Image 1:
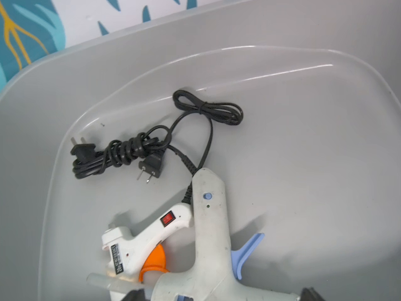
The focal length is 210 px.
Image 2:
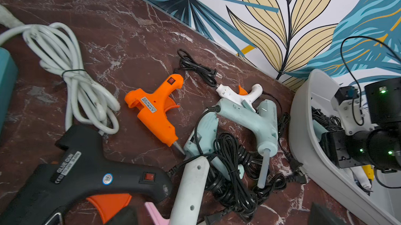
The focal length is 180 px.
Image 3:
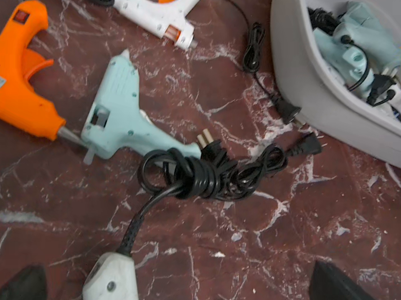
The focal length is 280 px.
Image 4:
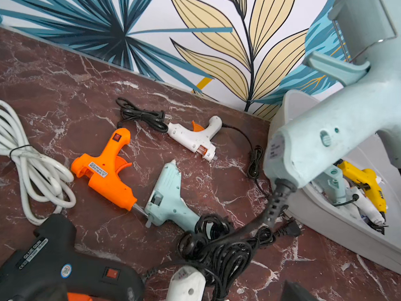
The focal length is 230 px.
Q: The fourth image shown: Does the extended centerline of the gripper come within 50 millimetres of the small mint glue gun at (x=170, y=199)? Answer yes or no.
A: No
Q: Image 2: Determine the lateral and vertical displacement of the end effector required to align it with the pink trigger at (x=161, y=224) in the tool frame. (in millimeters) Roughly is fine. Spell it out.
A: Seventy-six millimetres to the left / one hundred thirty-one millimetres down
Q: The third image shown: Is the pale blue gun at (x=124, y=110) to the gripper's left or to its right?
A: Left
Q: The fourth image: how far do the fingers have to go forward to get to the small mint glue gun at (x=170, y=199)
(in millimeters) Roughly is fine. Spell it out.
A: Two hundred twenty millimetres
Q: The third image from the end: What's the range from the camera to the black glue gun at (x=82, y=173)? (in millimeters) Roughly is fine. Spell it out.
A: One hundred ninety-nine millimetres
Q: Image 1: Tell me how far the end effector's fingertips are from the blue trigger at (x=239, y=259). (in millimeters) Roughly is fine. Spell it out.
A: One hundred thirteen millimetres
